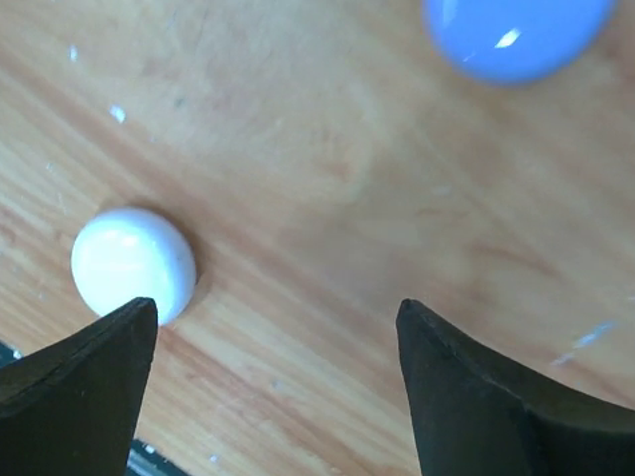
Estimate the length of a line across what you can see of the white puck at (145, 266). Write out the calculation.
Physical span ≈ 5.1 cm
Opposite edges: (71, 253), (197, 275)
Apparent span = √((197 − 71)² + (275 − 253)²) = 128 px
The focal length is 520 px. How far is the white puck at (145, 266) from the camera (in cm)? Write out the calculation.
Distance from the camera = focal length × physical span / apparent span = 520 × 5.1 / 128 = 20.7 cm
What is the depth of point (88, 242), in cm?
20.0
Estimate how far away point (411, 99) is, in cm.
17.0
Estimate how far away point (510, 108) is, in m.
0.164
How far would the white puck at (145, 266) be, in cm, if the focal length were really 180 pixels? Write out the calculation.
Distance from the camera = focal length × physical span / apparent span = 180 × 5.1 / 128 = 7.2 cm
